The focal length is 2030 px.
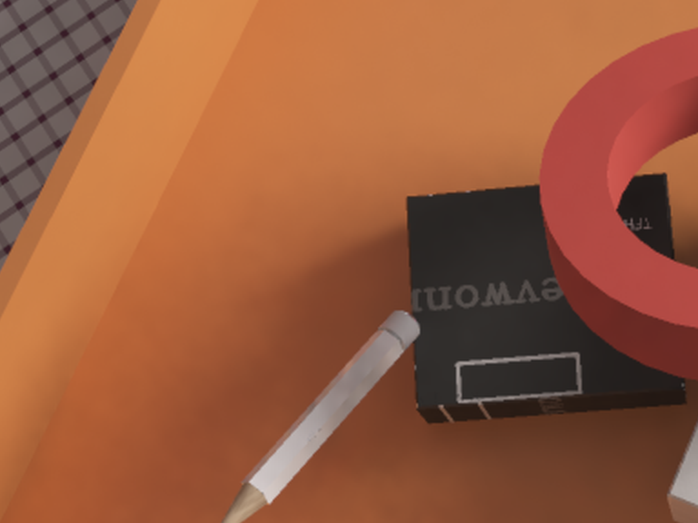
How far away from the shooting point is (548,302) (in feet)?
2.064

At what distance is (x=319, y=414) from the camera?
0.609m

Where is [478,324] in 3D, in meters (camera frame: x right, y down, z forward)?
(0.040, 0.019, 0.631)

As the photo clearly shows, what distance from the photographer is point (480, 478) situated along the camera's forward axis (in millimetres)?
645

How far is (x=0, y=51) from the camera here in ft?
2.360

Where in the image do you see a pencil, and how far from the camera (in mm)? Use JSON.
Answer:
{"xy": [320, 418], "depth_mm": 609}

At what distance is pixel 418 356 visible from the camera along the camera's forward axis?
2.075 ft

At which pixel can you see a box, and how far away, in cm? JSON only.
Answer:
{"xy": [518, 311], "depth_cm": 63.0}

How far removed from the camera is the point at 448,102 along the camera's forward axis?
26.76 inches

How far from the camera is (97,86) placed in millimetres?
626

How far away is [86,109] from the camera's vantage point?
2.049ft
